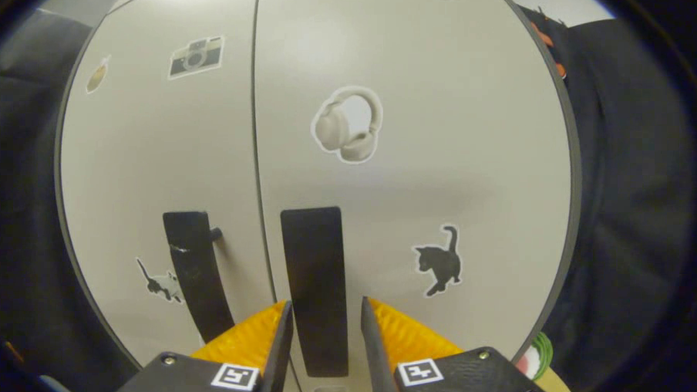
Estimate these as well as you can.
the pale shoe cabinet at (436, 93) distance to camera:
14.2 cm
the point at (401, 110) distance to camera:
14.2 cm
the point at (469, 357) distance to camera:
6.5 cm
the point at (192, 129) distance to camera:
13.8 cm
the point at (240, 187) distance to camera:
14.2 cm
the point at (483, 203) distance to camera:
14.8 cm
the point at (405, 326) depth from viewpoint:
10.6 cm
